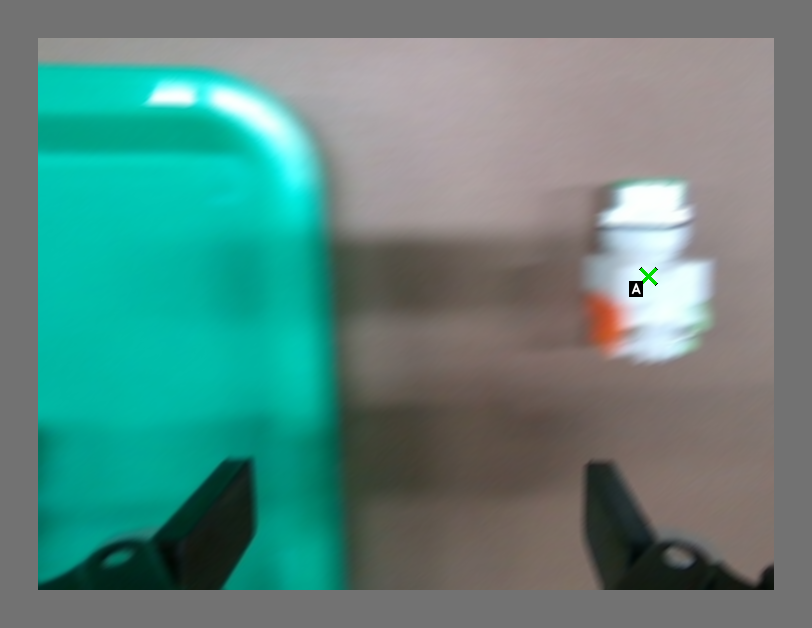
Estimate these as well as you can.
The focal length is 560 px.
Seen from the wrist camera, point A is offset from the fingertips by 8 cm to the right.
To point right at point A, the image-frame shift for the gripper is up.
